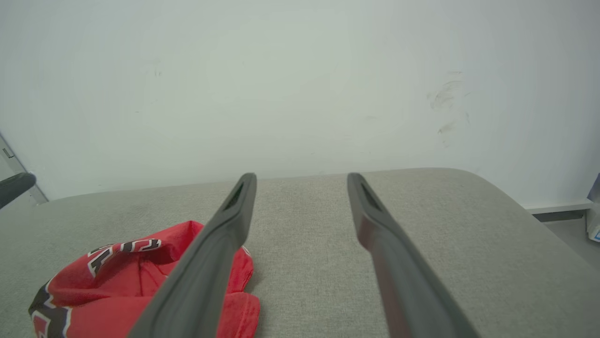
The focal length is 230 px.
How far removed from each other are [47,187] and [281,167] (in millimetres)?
893

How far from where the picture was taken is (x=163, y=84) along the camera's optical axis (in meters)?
0.608

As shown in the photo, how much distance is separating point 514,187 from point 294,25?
79.8cm

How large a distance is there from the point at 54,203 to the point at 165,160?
0.938 ft

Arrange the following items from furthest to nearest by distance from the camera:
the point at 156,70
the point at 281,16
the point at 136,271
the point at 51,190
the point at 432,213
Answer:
the point at 51,190
the point at 156,70
the point at 281,16
the point at 432,213
the point at 136,271

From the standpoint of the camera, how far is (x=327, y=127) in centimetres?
63.4

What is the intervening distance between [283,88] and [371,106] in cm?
23.5

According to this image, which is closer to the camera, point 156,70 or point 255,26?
point 255,26

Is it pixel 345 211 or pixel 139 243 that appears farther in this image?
pixel 345 211

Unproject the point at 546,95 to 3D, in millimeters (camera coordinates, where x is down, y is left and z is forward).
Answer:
(-180, -640, 556)

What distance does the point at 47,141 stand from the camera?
715 mm

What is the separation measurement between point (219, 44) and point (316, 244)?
1.707ft

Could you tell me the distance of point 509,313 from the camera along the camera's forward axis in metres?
0.214

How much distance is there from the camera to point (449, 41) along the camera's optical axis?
52.3cm

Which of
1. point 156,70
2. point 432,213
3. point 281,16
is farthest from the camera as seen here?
point 156,70

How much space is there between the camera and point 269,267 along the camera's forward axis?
28.8 centimetres

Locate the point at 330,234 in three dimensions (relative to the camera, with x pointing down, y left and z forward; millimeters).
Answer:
(98, -47, 330)

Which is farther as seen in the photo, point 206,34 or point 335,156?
point 335,156

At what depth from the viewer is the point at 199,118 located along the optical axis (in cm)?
64.2

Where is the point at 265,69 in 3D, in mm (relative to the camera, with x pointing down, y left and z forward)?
(-242, 84, 577)

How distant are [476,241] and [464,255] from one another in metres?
0.037

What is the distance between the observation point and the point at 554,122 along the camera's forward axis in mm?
584

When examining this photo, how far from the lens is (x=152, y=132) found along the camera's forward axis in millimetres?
672
